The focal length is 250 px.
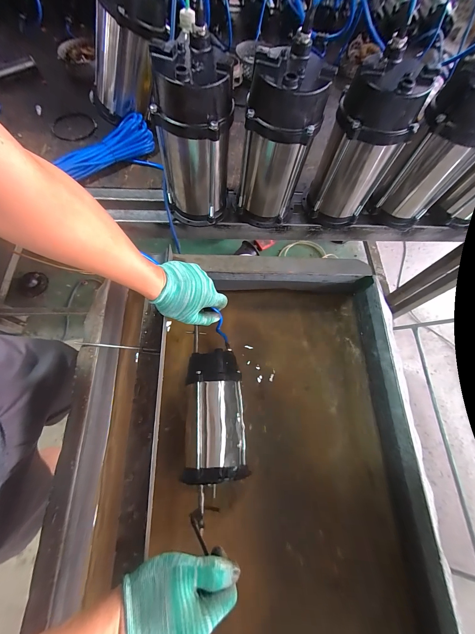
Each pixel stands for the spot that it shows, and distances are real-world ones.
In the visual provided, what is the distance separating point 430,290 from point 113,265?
1.060 metres

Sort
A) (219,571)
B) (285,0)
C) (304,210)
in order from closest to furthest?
(219,571)
(304,210)
(285,0)

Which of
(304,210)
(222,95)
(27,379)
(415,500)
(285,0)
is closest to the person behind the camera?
(222,95)

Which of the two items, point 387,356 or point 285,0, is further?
point 285,0

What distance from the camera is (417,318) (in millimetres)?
1327

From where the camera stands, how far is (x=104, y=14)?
44.6 centimetres

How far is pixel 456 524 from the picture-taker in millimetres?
983

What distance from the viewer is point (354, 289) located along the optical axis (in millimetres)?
578

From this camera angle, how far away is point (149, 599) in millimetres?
253

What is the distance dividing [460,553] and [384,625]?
34.62 inches

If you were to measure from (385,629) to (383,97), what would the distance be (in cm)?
84.3

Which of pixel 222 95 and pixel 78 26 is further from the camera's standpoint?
pixel 78 26

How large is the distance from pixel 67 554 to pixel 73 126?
0.888 meters

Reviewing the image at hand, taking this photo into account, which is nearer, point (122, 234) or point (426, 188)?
point (122, 234)

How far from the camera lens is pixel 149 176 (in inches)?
23.27

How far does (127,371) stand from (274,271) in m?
0.399

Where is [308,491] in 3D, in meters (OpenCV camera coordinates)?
(0.148, 0.366, 0.517)

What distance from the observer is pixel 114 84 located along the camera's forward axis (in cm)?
53.8

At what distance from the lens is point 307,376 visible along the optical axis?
59.8cm

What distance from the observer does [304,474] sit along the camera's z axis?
0.534 meters

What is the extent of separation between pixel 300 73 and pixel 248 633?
863mm

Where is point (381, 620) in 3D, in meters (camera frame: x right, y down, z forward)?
(0.246, 0.517, 0.420)

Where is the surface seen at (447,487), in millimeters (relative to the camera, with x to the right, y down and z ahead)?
(886, 719, 1040)
